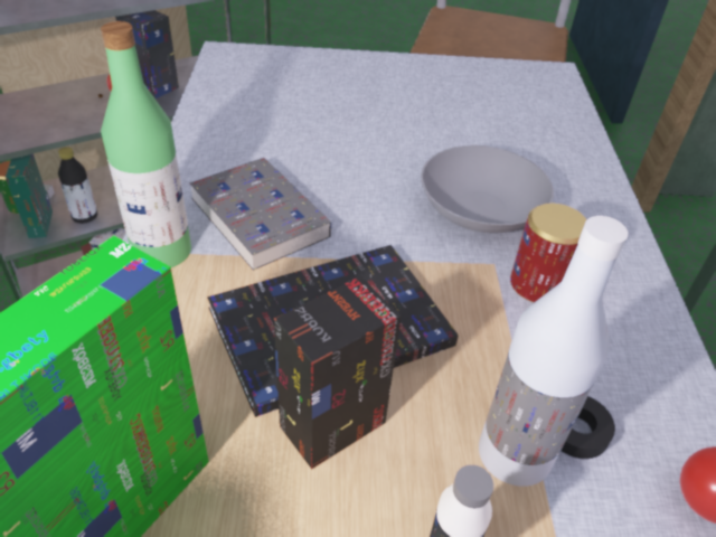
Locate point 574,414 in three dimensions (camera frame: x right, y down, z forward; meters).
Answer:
(0.189, 0.128, 0.584)

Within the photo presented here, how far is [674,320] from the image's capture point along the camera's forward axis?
32.81 inches

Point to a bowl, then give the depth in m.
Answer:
(484, 187), 1.005 m

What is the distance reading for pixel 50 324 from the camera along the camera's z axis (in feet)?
1.41

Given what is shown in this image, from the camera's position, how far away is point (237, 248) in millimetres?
878

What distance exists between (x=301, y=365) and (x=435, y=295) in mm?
317

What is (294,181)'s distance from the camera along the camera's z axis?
3.277 ft

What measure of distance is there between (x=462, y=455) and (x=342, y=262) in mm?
290

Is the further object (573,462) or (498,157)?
(498,157)

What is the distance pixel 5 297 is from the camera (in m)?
1.77

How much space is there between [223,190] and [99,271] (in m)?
0.48

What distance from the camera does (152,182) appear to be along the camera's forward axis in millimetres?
758

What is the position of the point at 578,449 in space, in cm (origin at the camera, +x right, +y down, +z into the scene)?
(22.3, 18.3, 67.4)

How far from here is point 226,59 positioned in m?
1.26

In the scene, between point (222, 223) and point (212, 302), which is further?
point (222, 223)

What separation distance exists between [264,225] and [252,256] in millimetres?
56

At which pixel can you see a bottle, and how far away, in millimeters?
[142, 156], 730 millimeters

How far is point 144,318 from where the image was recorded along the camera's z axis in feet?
1.55

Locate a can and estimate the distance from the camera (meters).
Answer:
(546, 250), 0.778 meters

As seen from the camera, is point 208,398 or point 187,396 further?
point 208,398
